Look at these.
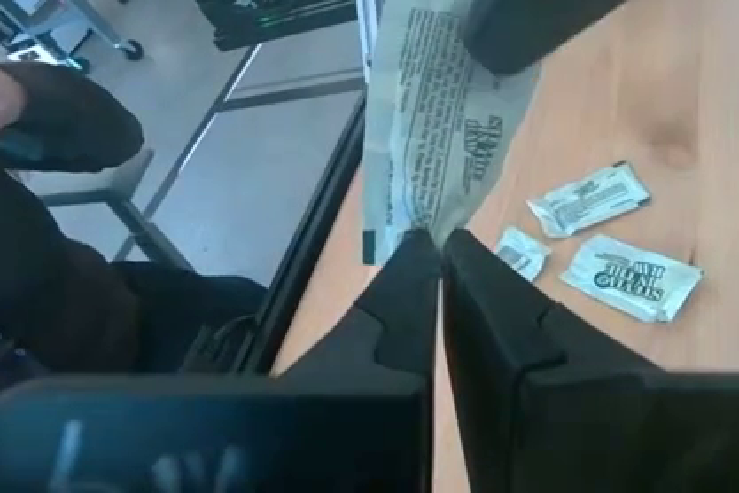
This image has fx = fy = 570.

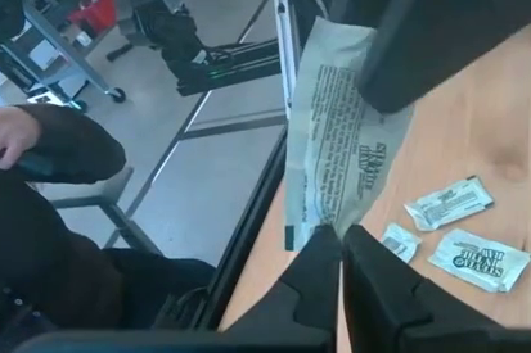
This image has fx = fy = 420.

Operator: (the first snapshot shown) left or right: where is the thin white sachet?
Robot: right
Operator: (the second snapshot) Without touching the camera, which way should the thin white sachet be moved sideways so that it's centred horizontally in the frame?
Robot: left
